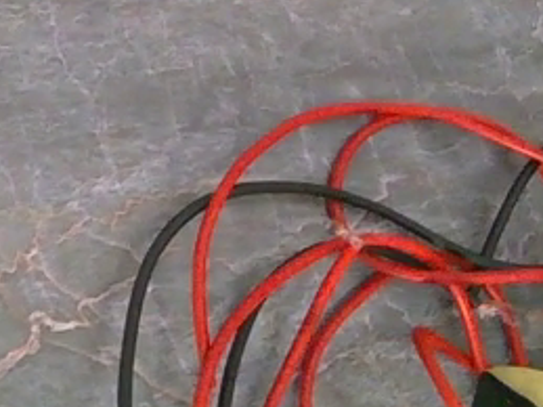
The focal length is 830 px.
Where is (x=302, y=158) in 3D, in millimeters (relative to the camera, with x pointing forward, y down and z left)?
(232, -13, -8)

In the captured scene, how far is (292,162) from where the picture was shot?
0.758ft

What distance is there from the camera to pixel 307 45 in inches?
9.42

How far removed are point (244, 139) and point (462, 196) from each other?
0.230 ft

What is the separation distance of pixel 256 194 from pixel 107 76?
1.98 inches

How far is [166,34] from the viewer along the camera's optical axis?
0.721ft

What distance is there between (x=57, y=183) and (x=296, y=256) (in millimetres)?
65

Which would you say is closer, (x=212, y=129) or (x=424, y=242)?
(x=212, y=129)

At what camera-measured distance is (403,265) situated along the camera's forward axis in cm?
23.7

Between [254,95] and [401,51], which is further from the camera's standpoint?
[401,51]

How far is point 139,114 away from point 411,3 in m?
0.098

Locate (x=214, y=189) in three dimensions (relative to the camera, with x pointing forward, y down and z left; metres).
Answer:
(0.219, -0.004, 0.015)

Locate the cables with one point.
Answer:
(200, 347)

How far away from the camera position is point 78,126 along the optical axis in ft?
0.671

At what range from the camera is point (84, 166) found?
0.668 feet

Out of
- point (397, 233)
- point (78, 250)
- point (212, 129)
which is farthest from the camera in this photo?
point (397, 233)

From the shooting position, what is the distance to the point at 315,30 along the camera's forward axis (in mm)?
241

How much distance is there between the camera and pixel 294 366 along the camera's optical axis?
0.217 m
